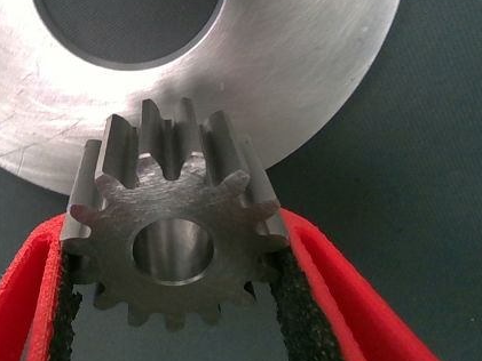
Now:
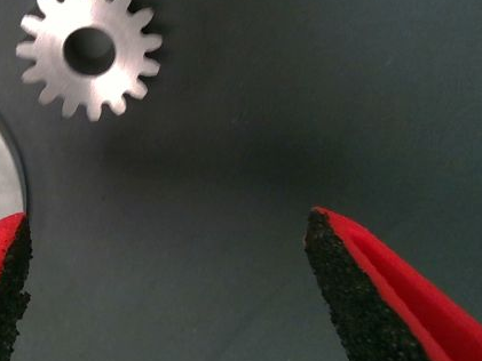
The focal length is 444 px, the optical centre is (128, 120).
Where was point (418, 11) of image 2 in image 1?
out of view
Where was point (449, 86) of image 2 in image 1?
out of view
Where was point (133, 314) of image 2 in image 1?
[434, 232]
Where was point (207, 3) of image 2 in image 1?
out of view
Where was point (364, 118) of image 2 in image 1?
out of view
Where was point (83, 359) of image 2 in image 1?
hidden
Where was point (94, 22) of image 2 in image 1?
out of view
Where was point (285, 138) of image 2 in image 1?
out of view
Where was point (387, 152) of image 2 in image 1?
out of view
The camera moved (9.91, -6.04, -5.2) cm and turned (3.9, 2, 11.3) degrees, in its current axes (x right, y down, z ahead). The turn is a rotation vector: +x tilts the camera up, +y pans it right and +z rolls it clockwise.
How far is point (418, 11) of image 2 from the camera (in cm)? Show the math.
Match in image 1: out of view, so can't triangulate
Depth ≈ 15.3 cm
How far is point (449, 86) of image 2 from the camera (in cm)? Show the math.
Match in image 1: out of view, so can't triangulate
Depth ≈ 16.3 cm
